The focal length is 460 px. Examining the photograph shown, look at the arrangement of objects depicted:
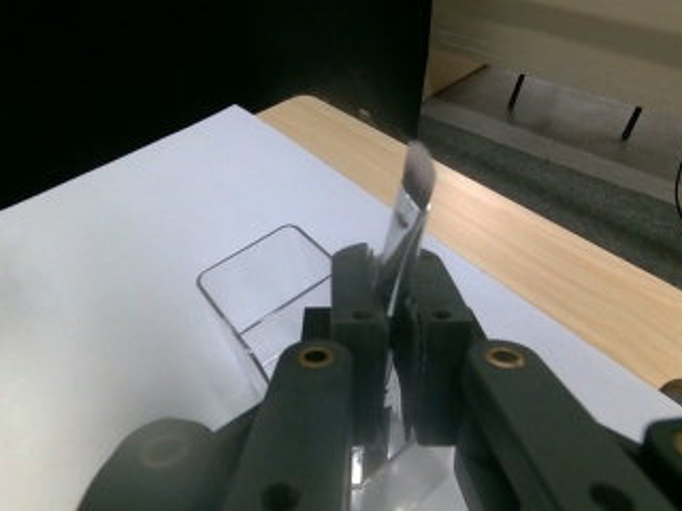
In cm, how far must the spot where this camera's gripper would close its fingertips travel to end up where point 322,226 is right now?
28.7

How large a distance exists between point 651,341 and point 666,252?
1066 mm

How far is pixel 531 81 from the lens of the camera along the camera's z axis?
1829 millimetres

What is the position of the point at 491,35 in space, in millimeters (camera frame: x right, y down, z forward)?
(461, -677, 1412)

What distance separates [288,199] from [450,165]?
1197 millimetres

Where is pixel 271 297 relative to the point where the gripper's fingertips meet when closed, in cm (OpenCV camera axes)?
(-4.8, 1.5, 15.1)

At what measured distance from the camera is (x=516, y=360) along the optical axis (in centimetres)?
7.0

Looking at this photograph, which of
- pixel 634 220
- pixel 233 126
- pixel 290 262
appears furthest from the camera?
pixel 634 220

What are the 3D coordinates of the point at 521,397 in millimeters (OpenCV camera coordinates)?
(24, 19, 60)

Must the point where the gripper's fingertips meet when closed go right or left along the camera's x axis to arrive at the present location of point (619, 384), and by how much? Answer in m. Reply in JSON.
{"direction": "right", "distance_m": 0.154}

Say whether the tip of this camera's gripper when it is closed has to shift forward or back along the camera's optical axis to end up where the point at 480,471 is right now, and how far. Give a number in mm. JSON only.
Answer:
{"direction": "back", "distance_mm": 44}

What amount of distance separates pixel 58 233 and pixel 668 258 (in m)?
1.31

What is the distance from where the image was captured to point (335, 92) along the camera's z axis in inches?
44.42

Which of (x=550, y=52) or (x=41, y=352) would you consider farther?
(x=550, y=52)

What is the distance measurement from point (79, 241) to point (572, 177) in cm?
138.5

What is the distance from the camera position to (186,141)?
531 mm

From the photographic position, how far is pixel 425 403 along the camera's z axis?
3.17 inches

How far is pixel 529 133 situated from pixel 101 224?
1.50 meters

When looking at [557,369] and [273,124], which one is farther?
[273,124]

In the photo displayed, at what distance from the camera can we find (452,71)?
1.84 meters

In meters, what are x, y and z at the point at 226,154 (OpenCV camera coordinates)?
(-0.123, -0.110, 0.500)

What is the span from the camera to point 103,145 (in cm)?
82.8

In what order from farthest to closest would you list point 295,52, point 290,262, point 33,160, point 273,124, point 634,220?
point 634,220 > point 295,52 > point 33,160 > point 273,124 > point 290,262

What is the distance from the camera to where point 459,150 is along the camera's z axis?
1583 millimetres

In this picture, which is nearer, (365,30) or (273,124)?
(273,124)

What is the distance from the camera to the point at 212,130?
0.54 m

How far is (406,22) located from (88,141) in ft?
2.65
